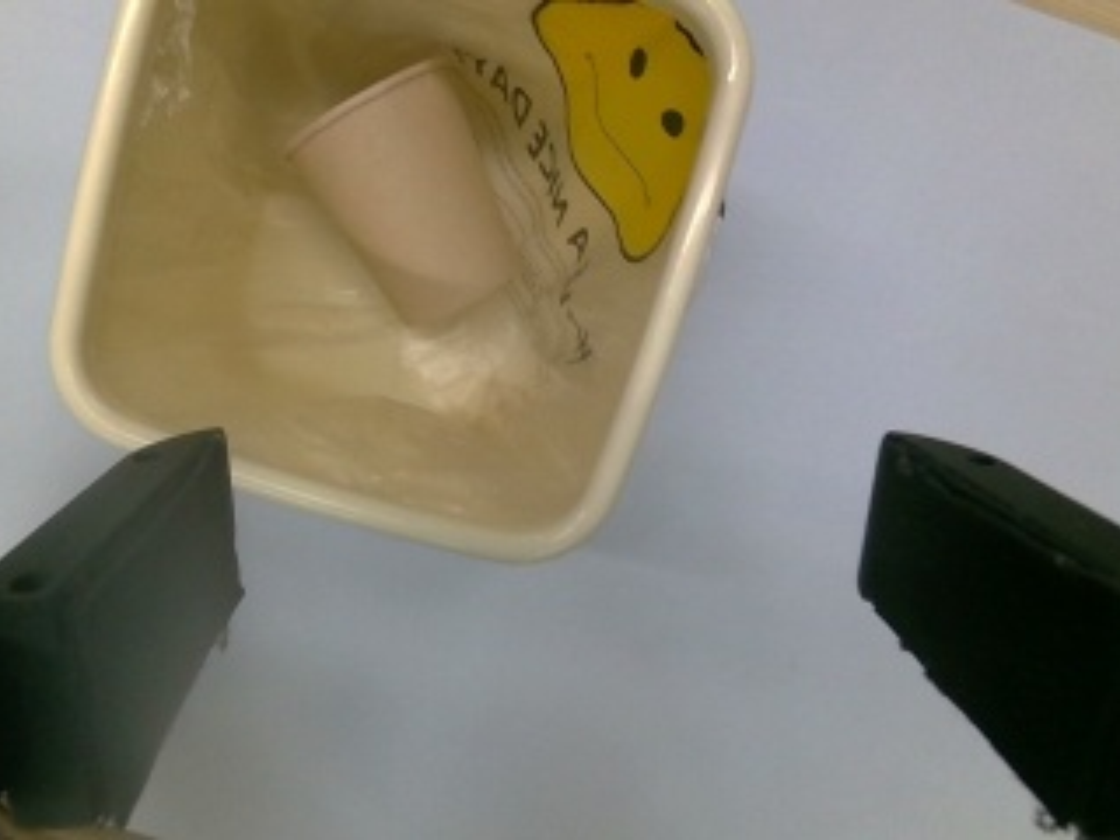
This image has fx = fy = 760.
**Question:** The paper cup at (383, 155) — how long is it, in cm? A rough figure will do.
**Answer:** Estimated 8 centimetres.

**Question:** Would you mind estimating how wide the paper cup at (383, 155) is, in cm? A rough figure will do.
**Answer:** Roughly 5 centimetres.

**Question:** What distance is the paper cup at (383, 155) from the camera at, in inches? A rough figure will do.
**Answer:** Roughly 10 inches.

